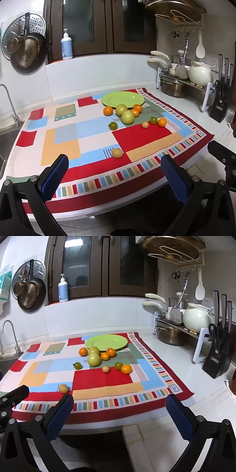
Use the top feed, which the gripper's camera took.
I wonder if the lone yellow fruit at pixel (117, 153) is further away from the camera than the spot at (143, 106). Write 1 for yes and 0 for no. 0
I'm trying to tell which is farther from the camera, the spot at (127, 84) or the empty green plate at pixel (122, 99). The spot at (127, 84) sits farther back.
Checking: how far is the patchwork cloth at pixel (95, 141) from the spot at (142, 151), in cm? The distance is about 14.1cm.
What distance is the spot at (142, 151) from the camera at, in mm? Its depth is about 293mm.
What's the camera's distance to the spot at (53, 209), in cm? Its depth is about 14.2cm.
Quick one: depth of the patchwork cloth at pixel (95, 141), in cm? The camera is 33.0cm from the patchwork cloth at pixel (95, 141).
